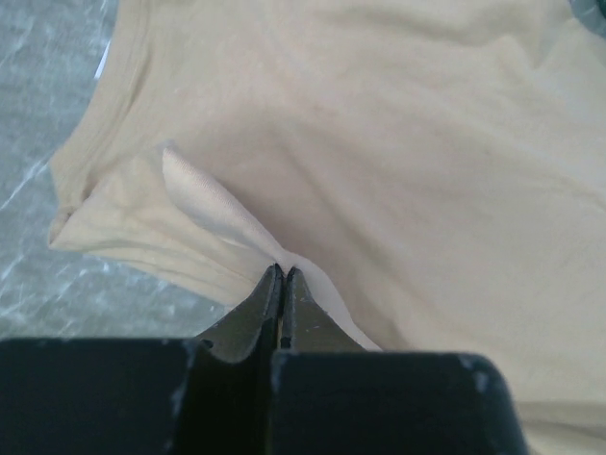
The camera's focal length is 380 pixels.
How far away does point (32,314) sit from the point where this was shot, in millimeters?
313 millimeters
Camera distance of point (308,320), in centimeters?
9.1 centimeters
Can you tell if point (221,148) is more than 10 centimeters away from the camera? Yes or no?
yes
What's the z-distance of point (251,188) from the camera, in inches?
12.4 inches
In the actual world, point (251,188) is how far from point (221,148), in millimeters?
40 millimeters
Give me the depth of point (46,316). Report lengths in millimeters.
315 millimeters
